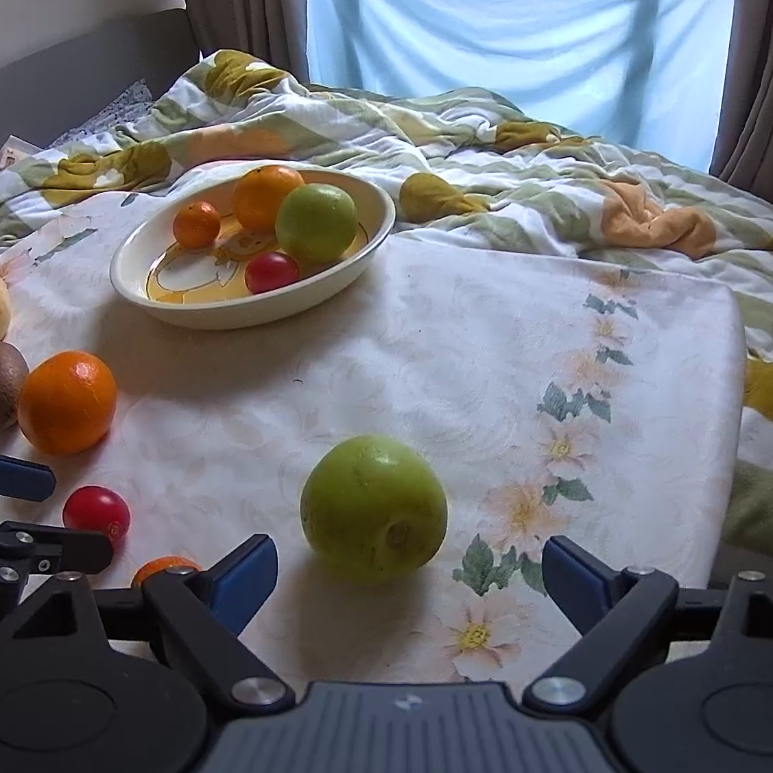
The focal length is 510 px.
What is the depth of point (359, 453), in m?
0.169
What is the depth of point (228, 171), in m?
0.800
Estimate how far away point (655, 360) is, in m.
0.261
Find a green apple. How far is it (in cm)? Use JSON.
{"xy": [374, 509], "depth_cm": 16.0}
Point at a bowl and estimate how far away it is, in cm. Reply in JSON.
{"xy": [235, 313], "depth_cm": 25.5}
